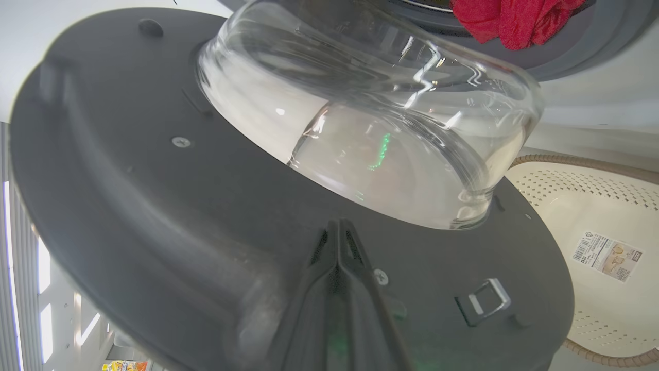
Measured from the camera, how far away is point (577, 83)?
242mm

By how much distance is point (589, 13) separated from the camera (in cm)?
19.6

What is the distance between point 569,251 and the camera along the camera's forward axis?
0.38 metres

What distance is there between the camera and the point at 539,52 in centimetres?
23.7

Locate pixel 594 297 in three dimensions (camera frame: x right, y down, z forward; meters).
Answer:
(0.406, 0.138, 0.365)

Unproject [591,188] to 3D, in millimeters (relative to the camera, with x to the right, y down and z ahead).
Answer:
(371, -27, 341)

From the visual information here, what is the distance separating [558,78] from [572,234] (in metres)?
0.26

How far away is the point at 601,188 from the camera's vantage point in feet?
1.11

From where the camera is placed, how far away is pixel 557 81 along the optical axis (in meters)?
0.25

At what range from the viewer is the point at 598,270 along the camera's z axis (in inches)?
15.38

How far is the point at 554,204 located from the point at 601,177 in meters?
0.07

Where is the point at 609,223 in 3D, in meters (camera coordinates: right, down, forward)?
(0.434, 0.025, 0.369)

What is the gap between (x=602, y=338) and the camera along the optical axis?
0.965 feet

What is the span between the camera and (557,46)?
0.22m
